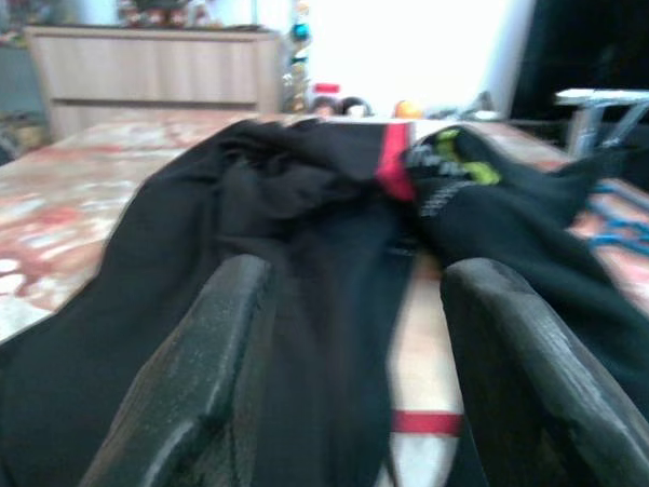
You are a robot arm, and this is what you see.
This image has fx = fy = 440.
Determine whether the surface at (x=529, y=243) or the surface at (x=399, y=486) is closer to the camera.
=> The surface at (x=399, y=486)
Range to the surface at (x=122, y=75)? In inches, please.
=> Around 42.7 inches
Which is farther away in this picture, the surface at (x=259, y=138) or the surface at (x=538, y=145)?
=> The surface at (x=538, y=145)
